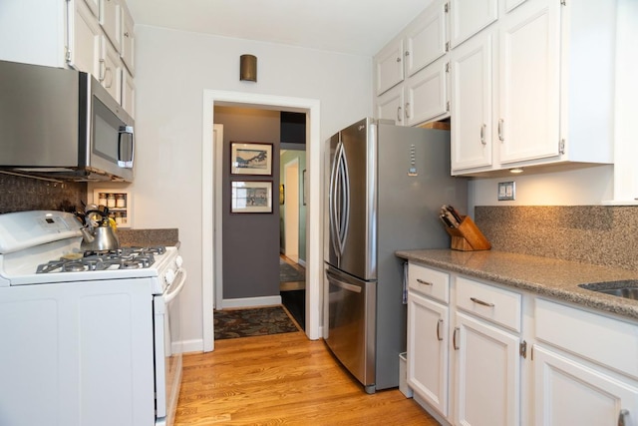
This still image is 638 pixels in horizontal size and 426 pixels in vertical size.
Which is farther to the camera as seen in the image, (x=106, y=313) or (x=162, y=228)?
(x=162, y=228)

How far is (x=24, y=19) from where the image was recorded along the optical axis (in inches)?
52.8

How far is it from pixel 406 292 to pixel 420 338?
313mm

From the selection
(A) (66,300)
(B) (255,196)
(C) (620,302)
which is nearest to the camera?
(C) (620,302)

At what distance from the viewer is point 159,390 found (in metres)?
1.42

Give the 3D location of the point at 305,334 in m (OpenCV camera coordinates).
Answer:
(-0.12, 1.09, 3.06)

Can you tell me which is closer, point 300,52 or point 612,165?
point 612,165

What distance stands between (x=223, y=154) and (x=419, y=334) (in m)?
2.83

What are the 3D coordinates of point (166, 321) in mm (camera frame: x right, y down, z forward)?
(-691, 494, 1554)

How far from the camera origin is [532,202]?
190cm

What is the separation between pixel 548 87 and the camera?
1.49 metres

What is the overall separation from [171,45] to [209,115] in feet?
1.89

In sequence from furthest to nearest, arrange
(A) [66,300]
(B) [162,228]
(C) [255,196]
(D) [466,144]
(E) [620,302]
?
(C) [255,196]
(B) [162,228]
(D) [466,144]
(A) [66,300]
(E) [620,302]

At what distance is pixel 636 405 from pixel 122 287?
5.65 ft

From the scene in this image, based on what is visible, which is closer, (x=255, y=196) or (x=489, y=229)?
(x=489, y=229)

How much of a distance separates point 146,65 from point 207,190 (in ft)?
3.35

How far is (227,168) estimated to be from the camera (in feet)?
12.5

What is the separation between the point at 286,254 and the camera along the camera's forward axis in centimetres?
789

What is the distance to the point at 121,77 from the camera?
2164 millimetres

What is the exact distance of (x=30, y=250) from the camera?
154 centimetres

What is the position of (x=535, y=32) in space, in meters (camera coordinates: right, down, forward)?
(0.98, -0.82, 1.55)

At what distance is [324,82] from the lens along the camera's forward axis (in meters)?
2.98

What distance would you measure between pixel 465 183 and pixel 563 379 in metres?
1.39
